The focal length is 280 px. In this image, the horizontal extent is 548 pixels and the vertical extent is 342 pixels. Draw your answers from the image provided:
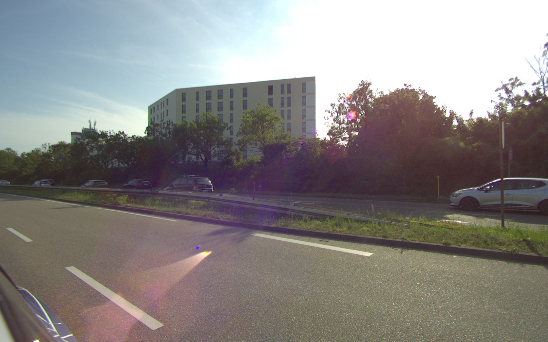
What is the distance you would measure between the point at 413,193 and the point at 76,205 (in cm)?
2175

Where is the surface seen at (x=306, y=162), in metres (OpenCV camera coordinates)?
(3.35, -0.62, 25.65)

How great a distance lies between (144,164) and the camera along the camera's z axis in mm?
44155

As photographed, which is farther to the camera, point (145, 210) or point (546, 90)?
point (546, 90)

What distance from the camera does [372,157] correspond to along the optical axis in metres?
22.3

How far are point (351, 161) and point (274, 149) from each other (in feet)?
27.4

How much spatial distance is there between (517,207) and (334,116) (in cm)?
1451

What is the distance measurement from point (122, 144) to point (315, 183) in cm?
4214

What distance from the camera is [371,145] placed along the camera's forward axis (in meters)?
22.1

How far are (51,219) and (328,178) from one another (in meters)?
18.4

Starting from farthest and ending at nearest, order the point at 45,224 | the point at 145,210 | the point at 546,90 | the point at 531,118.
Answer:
the point at 546,90, the point at 531,118, the point at 145,210, the point at 45,224

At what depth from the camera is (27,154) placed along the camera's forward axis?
79.8 m

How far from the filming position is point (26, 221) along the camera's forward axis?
10324mm

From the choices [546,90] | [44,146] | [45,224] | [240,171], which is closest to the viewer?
[45,224]

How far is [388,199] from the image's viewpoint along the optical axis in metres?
17.9

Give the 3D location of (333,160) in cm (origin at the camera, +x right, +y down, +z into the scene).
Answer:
(554, -77, 2479)

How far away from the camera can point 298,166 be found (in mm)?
26624

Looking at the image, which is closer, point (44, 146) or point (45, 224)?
point (45, 224)

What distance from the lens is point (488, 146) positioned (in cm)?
1823

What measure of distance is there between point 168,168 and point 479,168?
3900 centimetres

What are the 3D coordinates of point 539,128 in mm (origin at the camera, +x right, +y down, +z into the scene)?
(16595, -2463, 17546)

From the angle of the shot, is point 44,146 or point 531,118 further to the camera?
point 44,146

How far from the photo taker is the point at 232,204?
35.9 ft
